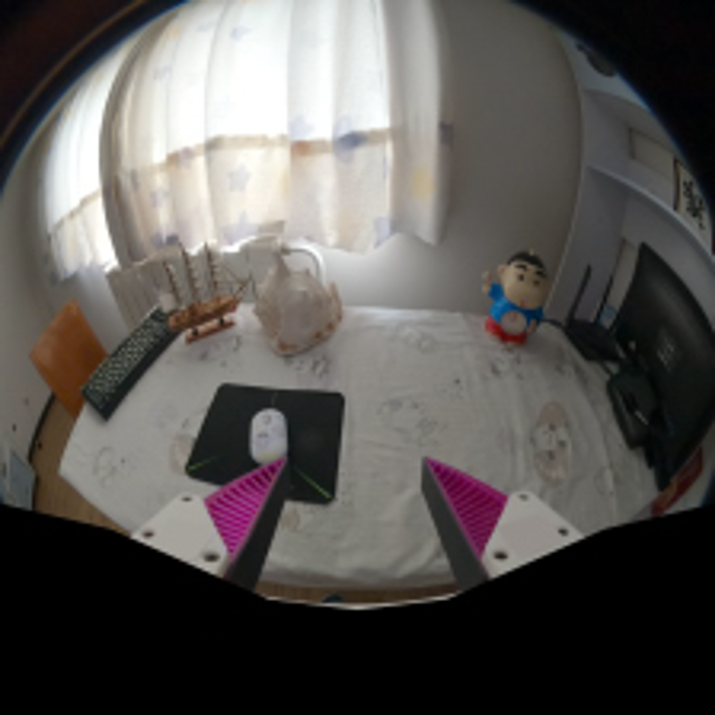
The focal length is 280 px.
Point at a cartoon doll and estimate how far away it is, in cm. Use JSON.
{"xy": [515, 314], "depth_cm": 56.1}
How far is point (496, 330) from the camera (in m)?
0.62
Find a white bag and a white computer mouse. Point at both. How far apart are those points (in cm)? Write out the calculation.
White bag: at (295, 314), depth ≈ 53.3 cm
White computer mouse: at (269, 432), depth ≈ 40.3 cm
Offset across the image ≈ 19.9 cm
Depth offset = 53.3 - 40.3 = 13.0 cm
Straight-line distance = √(offset across the image² + depth offset²) = √(19.9² + 13.0²) = 23.8 cm
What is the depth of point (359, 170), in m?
0.55
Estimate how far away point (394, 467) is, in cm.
40.3
